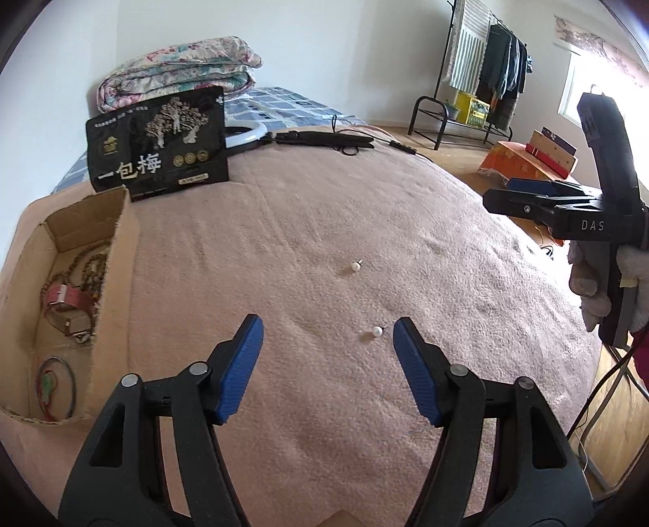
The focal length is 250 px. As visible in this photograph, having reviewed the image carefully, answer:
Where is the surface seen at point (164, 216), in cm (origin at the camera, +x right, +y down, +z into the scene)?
(-21.5, -5.2, 28.3)

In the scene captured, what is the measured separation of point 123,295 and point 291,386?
0.168 meters

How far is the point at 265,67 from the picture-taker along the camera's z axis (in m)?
1.221

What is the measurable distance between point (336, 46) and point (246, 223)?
1.736 meters

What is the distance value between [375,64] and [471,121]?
3.227 feet

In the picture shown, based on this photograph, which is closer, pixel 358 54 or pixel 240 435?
pixel 240 435

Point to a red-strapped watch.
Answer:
[65, 298]

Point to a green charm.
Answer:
(47, 383)

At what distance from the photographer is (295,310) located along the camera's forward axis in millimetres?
212

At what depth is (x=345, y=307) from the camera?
0.220 metres

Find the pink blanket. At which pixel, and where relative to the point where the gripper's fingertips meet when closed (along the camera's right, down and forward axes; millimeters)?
(446, 251), offset (154, -40, 162)

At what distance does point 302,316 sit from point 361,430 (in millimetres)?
106

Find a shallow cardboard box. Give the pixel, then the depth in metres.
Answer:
(118,260), 0.164 metres

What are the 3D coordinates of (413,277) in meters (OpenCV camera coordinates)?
(0.094, 0.023, 0.256)

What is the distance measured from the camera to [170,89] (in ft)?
2.362

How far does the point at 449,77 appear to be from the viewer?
1378 millimetres

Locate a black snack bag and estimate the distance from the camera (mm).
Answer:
(158,142), 280 mm

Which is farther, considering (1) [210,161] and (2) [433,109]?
(2) [433,109]

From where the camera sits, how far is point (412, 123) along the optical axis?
5.843 feet

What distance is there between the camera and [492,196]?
0.150 metres

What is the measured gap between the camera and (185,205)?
0.995ft

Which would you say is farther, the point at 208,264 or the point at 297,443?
the point at 208,264
